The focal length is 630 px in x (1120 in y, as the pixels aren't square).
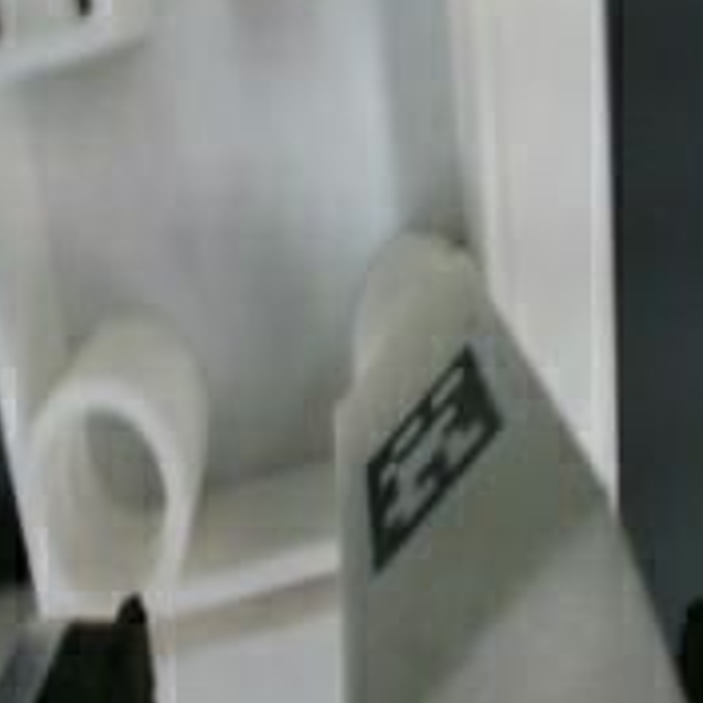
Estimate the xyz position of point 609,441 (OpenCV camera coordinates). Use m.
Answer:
(0.054, 0.011, 0.132)

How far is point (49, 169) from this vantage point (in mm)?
143

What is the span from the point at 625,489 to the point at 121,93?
0.445 ft

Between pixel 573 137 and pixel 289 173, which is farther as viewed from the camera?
pixel 289 173

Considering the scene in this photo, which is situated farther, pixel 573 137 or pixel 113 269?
pixel 113 269

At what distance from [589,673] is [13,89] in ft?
0.428

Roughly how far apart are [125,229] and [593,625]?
117 mm

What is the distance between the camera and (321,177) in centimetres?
14.5

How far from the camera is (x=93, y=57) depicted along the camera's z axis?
0.139 metres

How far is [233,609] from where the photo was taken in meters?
0.140

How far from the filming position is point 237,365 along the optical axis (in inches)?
6.02

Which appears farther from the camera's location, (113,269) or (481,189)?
(113,269)

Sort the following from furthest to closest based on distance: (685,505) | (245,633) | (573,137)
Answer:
(685,505) > (245,633) > (573,137)

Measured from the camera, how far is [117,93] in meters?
0.140

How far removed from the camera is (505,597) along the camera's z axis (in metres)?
0.066

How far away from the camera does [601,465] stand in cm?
13.3

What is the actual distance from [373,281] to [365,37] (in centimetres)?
3.1

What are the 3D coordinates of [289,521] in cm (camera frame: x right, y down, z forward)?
(-1.4, 2.2, 14.5)

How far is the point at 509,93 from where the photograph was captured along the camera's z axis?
0.387 ft

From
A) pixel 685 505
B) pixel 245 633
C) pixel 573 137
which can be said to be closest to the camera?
pixel 573 137

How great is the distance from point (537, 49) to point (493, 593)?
7.0 centimetres

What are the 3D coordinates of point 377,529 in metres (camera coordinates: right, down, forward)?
(0.004, 0.014, 0.089)

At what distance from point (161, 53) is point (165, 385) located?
1.61 inches
